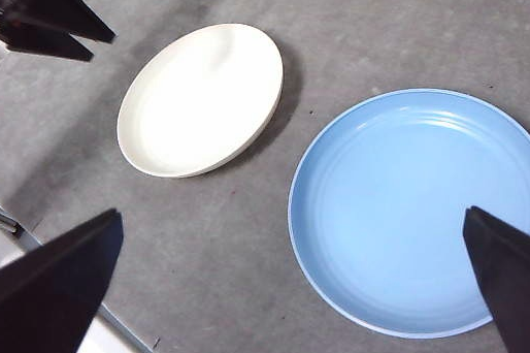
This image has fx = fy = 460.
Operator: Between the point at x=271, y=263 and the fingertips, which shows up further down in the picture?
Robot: In the picture, the point at x=271, y=263 appears further down.
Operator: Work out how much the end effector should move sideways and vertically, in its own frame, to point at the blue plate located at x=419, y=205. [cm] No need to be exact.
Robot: To line the gripper up with the blue plate located at x=419, y=205 in its own frame, it should move 10 cm right and 13 cm down.
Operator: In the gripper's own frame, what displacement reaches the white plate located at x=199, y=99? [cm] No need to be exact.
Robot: The TCP reaches the white plate located at x=199, y=99 after a tool-frame translation of 11 cm left, 11 cm down and 39 cm forward.
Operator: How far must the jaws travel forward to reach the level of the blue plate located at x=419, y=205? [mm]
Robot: Something like 212 mm.
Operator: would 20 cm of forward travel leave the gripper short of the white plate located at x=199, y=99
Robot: yep
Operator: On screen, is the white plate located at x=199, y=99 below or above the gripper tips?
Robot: The white plate located at x=199, y=99 appears above the gripper tips in the picture.
